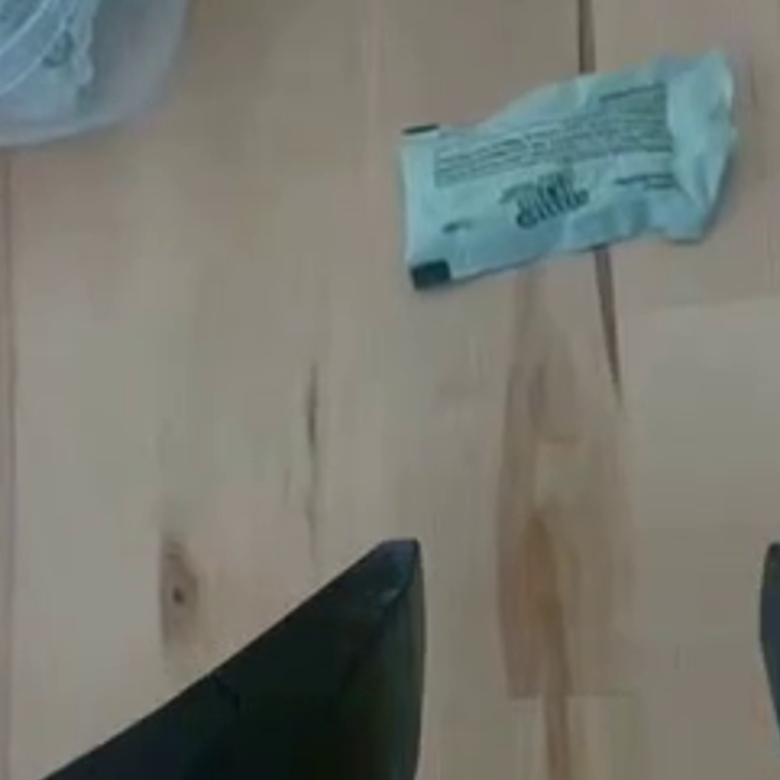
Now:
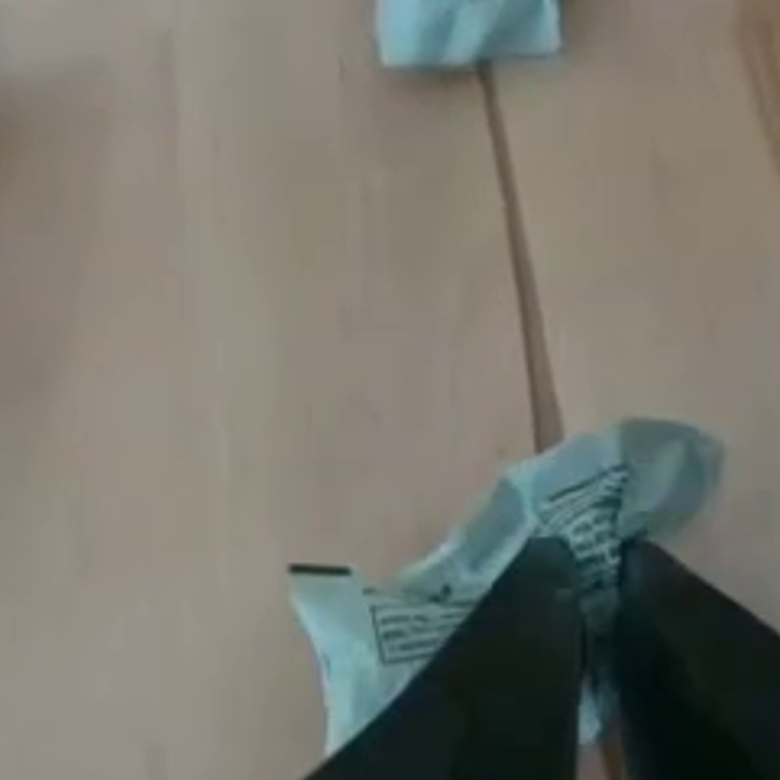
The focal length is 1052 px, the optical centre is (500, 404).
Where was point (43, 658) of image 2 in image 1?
[254, 215]
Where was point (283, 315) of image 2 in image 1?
[419, 2]
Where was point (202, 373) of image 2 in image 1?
[363, 39]
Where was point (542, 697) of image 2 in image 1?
on the gripper
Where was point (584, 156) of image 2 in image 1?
out of view
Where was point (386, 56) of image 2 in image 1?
out of view
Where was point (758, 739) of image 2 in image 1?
on the gripper
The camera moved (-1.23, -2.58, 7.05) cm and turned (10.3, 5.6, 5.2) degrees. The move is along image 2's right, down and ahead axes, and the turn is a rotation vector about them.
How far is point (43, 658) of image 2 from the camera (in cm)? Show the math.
In image 1: (254, 215)
Lens distortion: small
With the camera's turn undone = (254, 215) rotated by (-10.3, -5.6, -5.2) degrees = (139, 431)
Shift in y = 431 − 658 = -227 px
Pixels from centre = 431 − 404 = 27 px
Depth = (focal length × move down − pixels from centre × move ahead) / shift = (1052 × (-2.58) − 27 × 7.05) / (-227) = (-2714.16 − 190.35) / (-227) = -2904.51 / (-227) = 12.8 cm
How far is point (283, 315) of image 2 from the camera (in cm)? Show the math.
In image 1: (419, 2)
Lens distortion: small
With the camera's turn undone = (419, 2) rotated by (-10.3, -5.6, -5.2) degrees = (294, 216)
Shift in y = 216 − 315 = -99 px
Pixels from centre = 216 − 404 = -188 px
Depth = (focal length × move down − pixels from centre × move ahead) / shift = (1052 × (-2.58) − (-188) × 7.05) / (-99) = (-2714.16 − (-1325.4)) / (-99) = -1388.76 / (-99) = 14.0 cm
